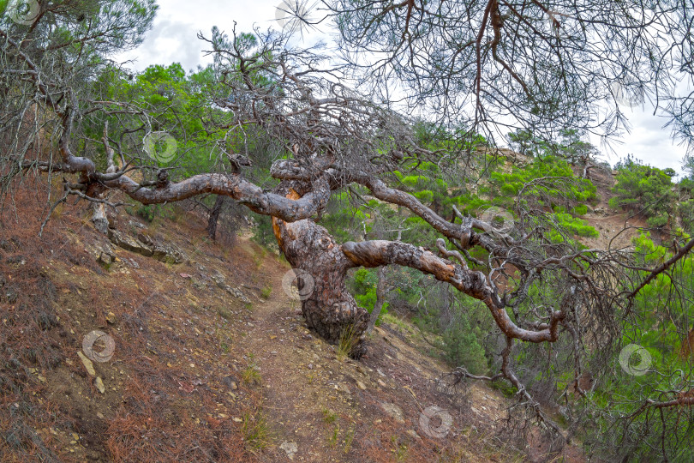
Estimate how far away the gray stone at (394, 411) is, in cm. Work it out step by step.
Edges: (381, 404), (404, 422)
Physical size ≈ 34.7 cm
Apparent size = sqrt((404 - 381)^2 + (422 - 404)^2) = 29 px
Focal length ≈ 430 px
Depth = focal length * physical size / apparent size = 430 * 34.7 / 29 = 514.5 cm
